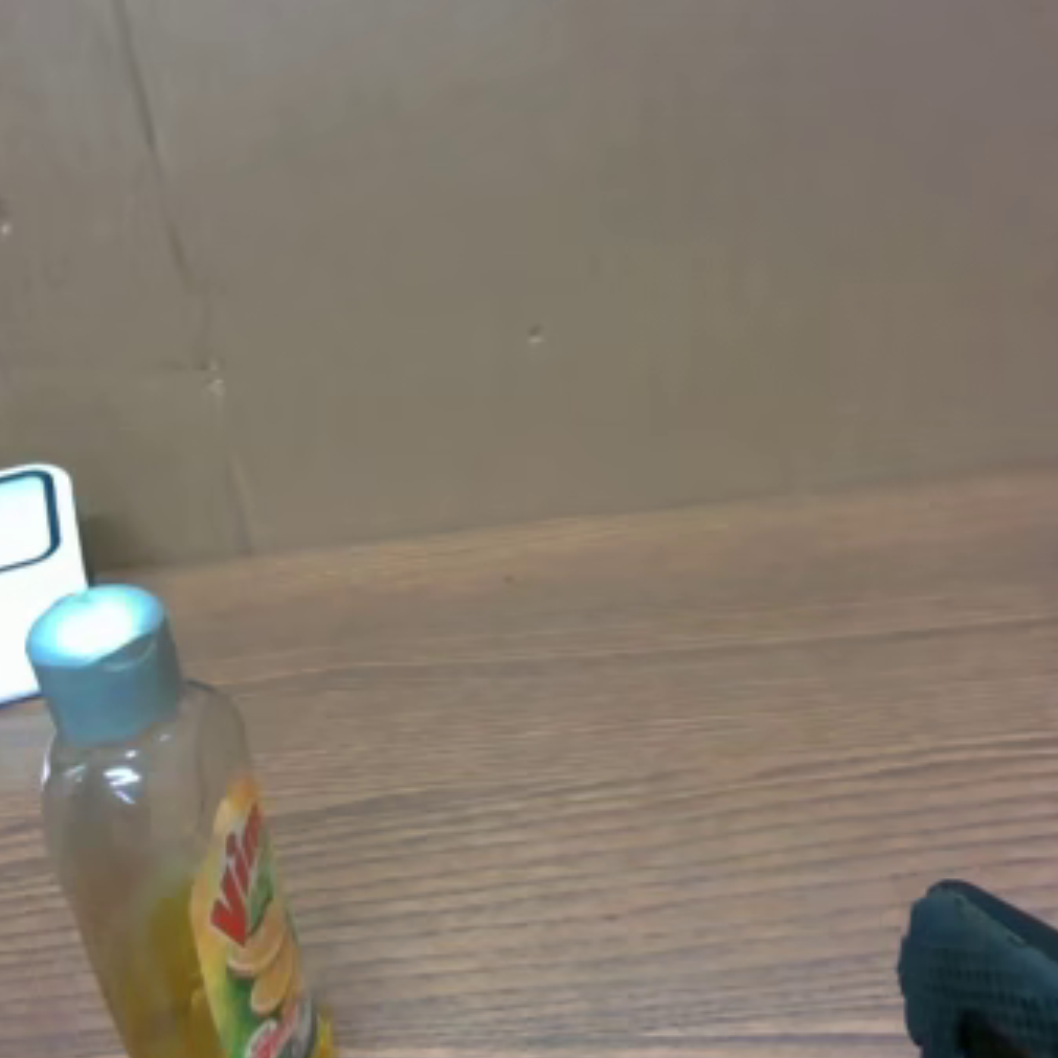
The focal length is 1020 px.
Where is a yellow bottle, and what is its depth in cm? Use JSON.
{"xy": [152, 795], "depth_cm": 22.8}
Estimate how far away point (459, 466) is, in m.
0.631
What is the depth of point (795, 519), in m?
0.586
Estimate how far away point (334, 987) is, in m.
0.328
